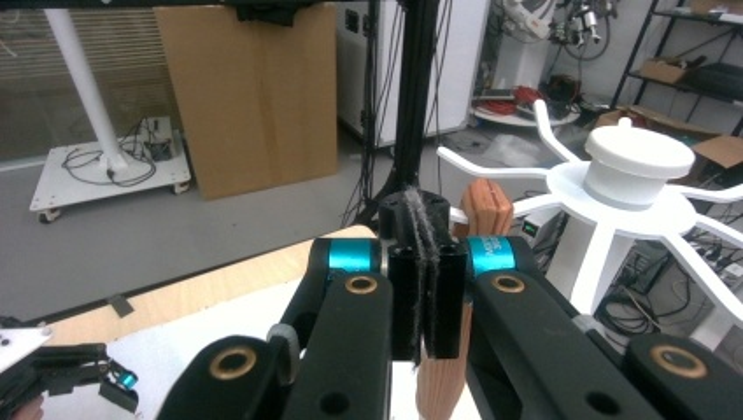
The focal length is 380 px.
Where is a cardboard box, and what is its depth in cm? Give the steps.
Location: (251, 67)
Endpoints: (246, 23), (250, 189)
Span in the image = √((250 − 246)² + (189 − 23)²) = 166 px
True span ≈ 78.4 cm
Depth = focal length × true span / span in the image = 380 × 78.4 / 166 = 179.5 cm
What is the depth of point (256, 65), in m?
1.651
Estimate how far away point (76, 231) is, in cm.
166.1
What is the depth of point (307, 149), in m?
1.996
